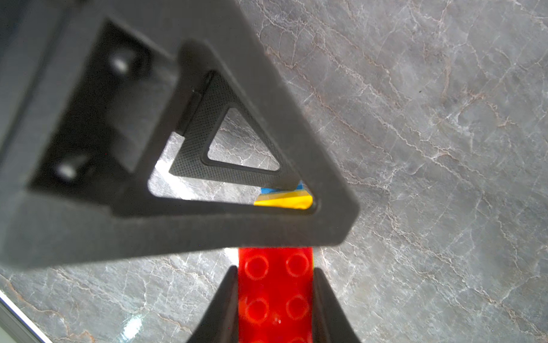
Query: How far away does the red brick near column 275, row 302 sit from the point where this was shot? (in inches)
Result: Approximately 3.2 inches
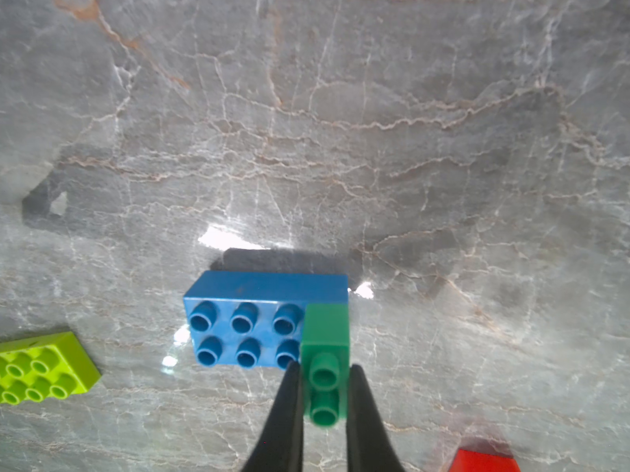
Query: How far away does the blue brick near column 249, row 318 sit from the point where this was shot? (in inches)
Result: Approximately 4.0 inches
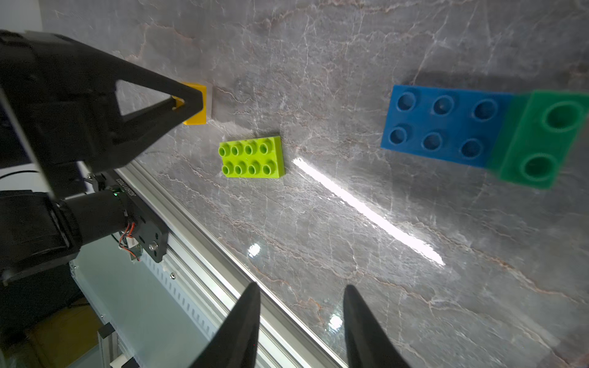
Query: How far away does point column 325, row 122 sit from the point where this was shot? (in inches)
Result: Approximately 5.8 inches
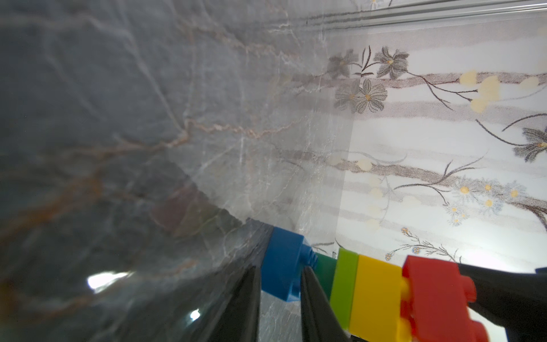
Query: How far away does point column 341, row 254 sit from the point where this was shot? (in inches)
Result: Approximately 3.9 inches
